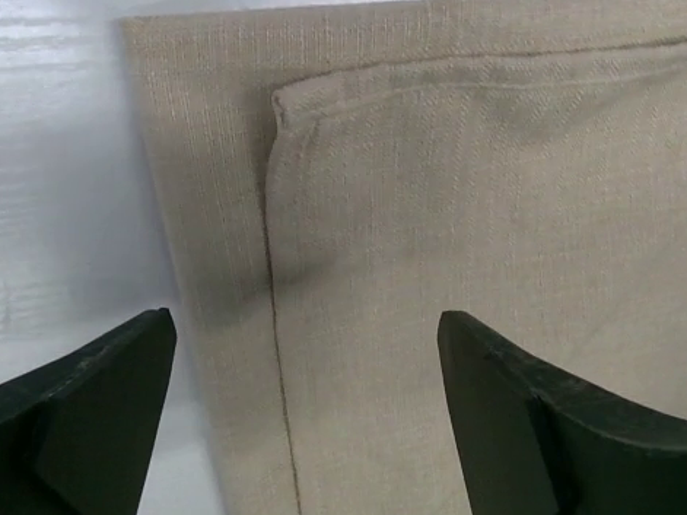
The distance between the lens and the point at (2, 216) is one hundred forty-eight millimetres.
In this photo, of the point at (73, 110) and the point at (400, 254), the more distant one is the point at (400, 254).
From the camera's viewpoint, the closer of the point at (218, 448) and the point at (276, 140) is the point at (276, 140).
